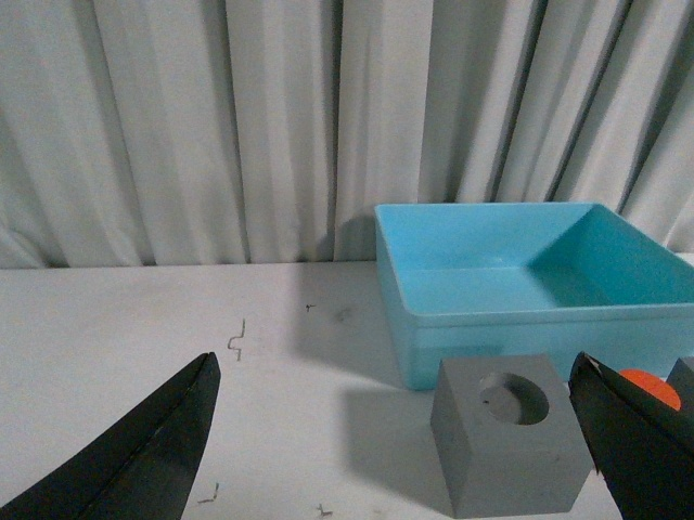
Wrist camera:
Operator: If you stretched a string from the spot at pixel (16, 302) straight to the round-recess cube at (510, 446), how long would it be?
A) 597 millimeters
B) 897 millimeters
C) 397 millimeters
D) 265 millimeters
Robot: A)
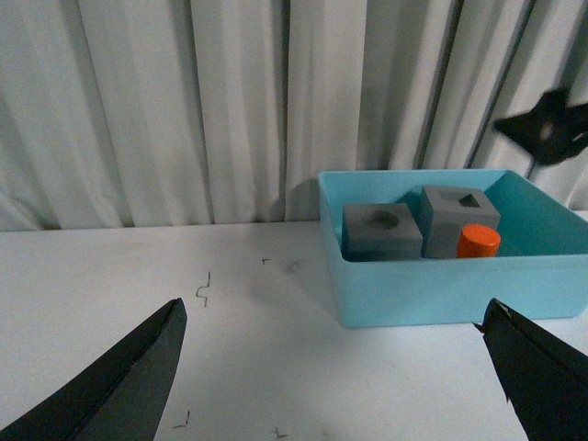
Operator: If you stretched a string from the tabletop at (203, 290) straight to the spot at pixel (348, 293), how long would it be?
A) 126 millimeters
B) 204 millimeters
Robot: B)
